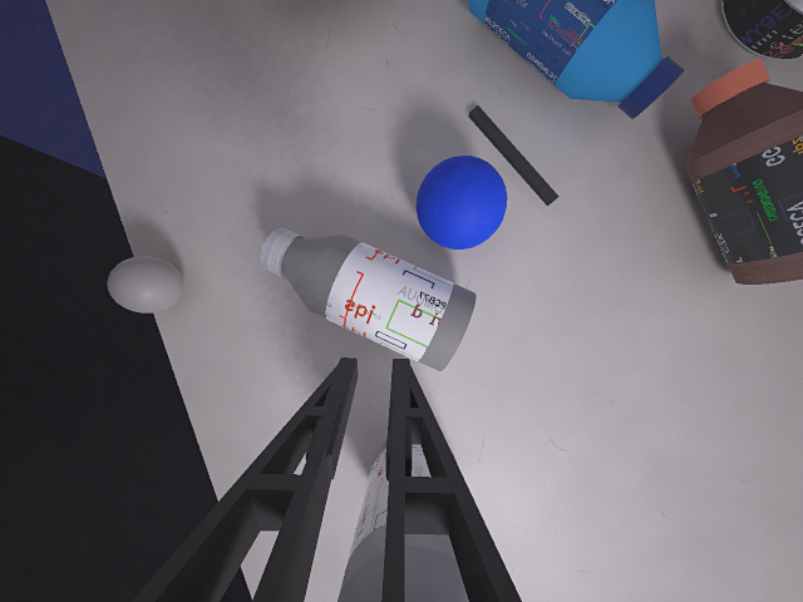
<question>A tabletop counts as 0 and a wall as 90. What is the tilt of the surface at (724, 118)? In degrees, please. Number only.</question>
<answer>71</answer>
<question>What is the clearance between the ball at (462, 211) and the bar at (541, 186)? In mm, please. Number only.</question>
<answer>33</answer>
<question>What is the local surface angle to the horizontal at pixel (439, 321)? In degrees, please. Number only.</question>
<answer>4</answer>
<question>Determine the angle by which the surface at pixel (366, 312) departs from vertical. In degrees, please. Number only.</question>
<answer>67</answer>
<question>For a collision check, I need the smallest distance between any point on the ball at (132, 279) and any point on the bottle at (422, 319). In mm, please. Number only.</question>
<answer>70</answer>
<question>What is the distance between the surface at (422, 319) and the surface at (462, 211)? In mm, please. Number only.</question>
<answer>64</answer>
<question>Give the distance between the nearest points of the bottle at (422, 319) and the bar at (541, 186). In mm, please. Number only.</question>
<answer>90</answer>
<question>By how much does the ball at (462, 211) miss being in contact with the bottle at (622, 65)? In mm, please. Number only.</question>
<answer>78</answer>
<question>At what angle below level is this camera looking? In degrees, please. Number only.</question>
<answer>87</answer>
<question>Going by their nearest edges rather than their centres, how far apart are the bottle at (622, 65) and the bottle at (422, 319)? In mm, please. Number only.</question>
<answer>147</answer>
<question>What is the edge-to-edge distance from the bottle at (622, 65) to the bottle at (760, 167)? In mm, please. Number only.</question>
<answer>18</answer>
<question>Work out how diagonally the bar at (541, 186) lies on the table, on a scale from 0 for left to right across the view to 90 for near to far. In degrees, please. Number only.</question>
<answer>50</answer>
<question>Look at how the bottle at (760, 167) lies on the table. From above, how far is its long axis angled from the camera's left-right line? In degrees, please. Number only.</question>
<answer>68</answer>
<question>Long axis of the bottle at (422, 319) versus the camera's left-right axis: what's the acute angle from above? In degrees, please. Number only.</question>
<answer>24</answer>
